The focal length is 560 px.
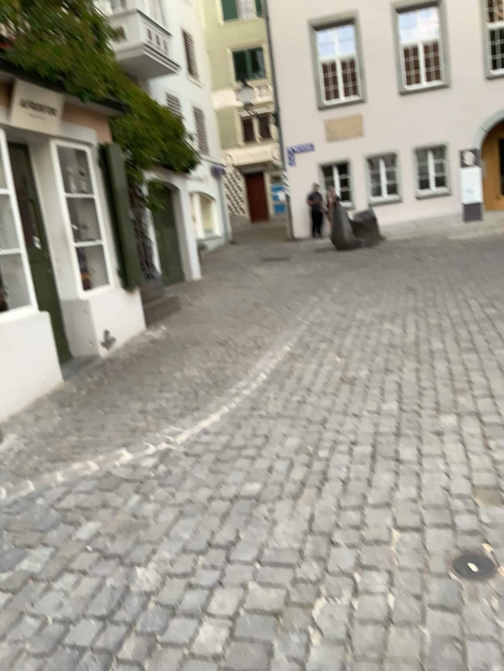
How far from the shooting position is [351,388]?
4.27 meters

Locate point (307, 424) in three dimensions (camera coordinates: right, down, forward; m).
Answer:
(0.36, 0.60, 3.69)

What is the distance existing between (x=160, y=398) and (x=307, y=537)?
239 centimetres

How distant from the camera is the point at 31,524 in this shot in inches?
112

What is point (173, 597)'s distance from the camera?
218cm

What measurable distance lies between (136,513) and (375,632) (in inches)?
53.8

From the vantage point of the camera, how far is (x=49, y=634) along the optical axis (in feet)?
6.78

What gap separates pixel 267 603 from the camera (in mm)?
2092

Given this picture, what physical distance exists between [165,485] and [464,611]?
5.51 feet

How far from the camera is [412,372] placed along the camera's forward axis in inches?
175

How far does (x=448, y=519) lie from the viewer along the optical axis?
2.45m

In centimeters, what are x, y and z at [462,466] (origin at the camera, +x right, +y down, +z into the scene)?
(108, 69, 290)

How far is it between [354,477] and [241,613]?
3.49 feet

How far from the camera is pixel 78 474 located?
3.34 meters

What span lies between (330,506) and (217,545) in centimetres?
57

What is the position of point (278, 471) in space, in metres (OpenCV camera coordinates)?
(0.14, 0.76, 3.09)

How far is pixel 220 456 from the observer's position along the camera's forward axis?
11.1 feet
